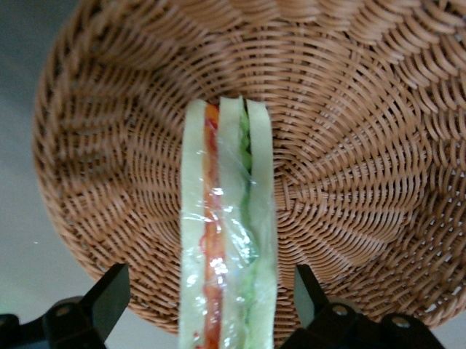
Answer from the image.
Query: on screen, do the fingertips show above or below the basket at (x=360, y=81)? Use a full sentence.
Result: The fingertips appear below the basket at (x=360, y=81) in the image.
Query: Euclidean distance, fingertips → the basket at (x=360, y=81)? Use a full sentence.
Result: The gap between the jaw tips and the basket is about 0.138 m.
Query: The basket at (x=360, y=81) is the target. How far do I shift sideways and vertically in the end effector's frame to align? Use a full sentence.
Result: To line the gripper up with the basket at (x=360, y=81) in its own frame, it should move 0.085 m to the right and 0.107 m up.
